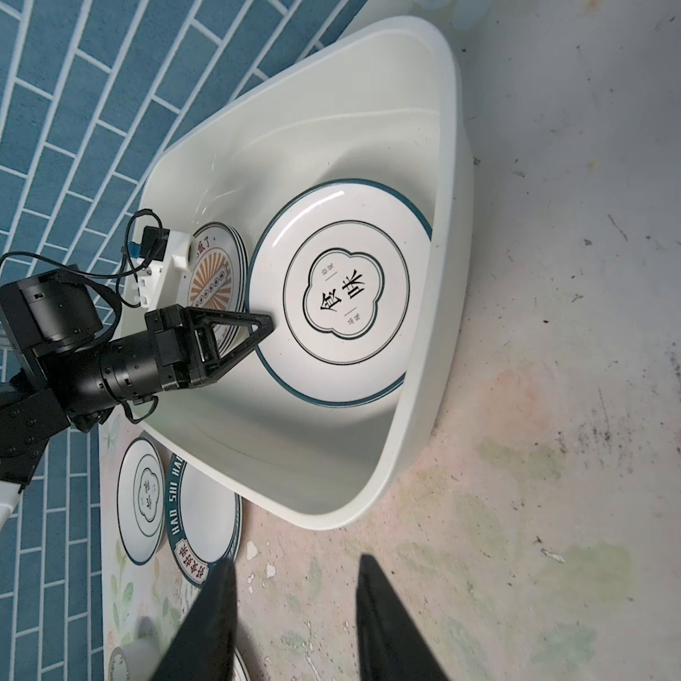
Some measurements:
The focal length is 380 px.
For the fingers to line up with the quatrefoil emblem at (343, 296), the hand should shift 54mm right.
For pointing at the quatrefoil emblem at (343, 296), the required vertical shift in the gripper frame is down.
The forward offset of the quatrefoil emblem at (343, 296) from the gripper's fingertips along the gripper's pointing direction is 275mm.
